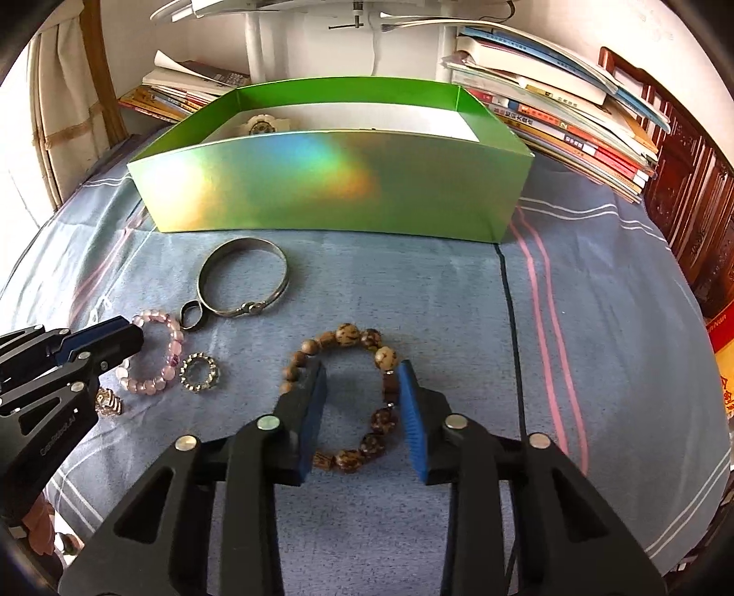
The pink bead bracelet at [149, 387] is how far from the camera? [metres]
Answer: approx. 0.117 metres
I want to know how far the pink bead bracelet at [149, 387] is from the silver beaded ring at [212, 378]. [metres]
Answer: approx. 0.043 metres
